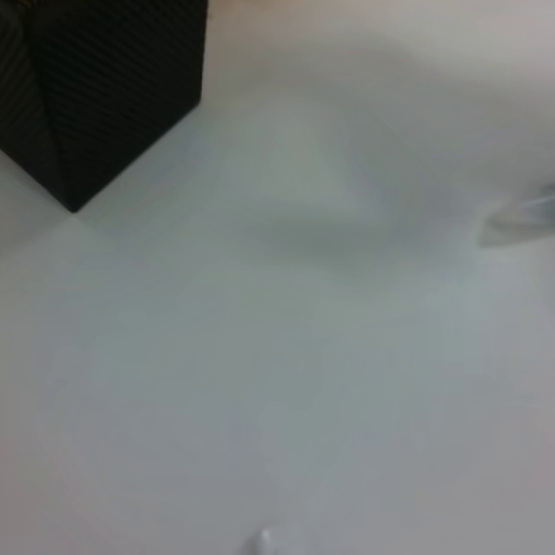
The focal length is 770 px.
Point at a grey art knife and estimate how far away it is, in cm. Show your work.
Location: (550, 207)
Endpoints: (537, 191), (549, 234)
Size in the image = sqrt((549 - 537)^2 + (234 - 191)^2) = 45 px
Real size: about 1.7 cm
Depth = focal length * real size / size in the image = 770 * 1.7 / 45 = 29.1 cm
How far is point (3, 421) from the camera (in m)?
0.257
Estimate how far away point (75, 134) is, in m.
0.247
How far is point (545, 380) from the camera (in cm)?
27.0
